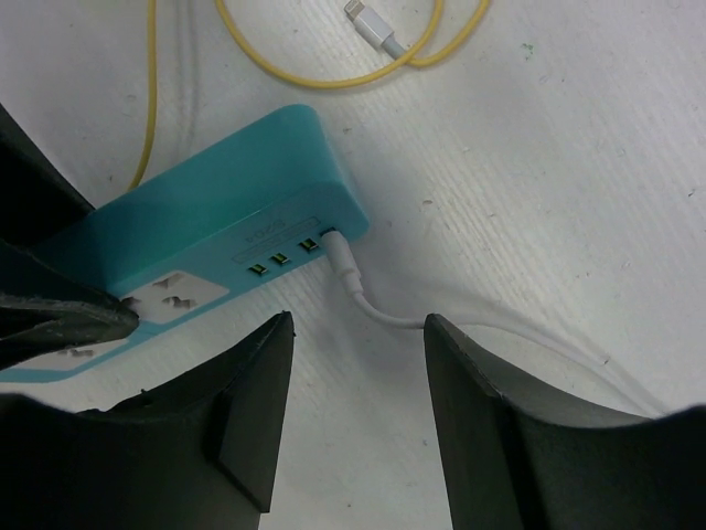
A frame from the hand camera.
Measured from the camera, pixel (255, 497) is ten centimetres away.
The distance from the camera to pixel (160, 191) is fourteen centimetres.
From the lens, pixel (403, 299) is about nineteen centimetres away.
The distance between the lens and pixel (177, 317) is seventeen centimetres.
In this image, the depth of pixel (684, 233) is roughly seventeen centimetres.
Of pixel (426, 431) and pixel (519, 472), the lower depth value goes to pixel (519, 472).
